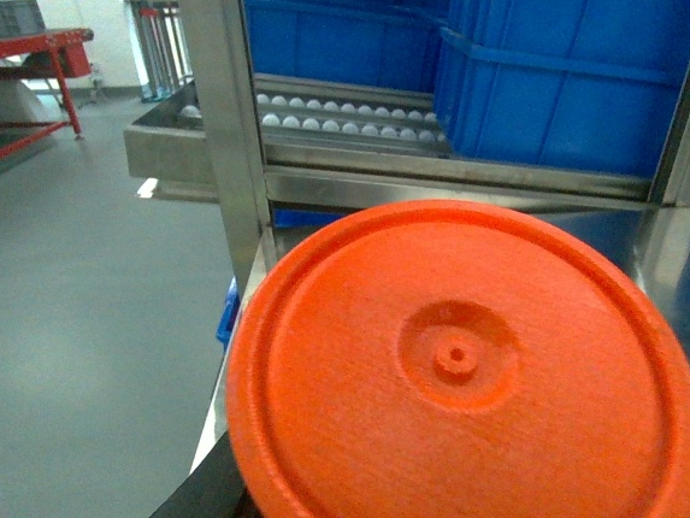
In this picture, how far from the camera is the spot at (460, 230)? Report lengths in centimeters. Roughly is fine.
7 cm
Looking at this photo, what's the depth of the spot at (182, 156)? Report lengths in centimeters. Roughly is fine.
69 cm
Please compare the spot at (181, 95) and the spot at (442, 277) and say which is nearer to the camera.
The spot at (442, 277)
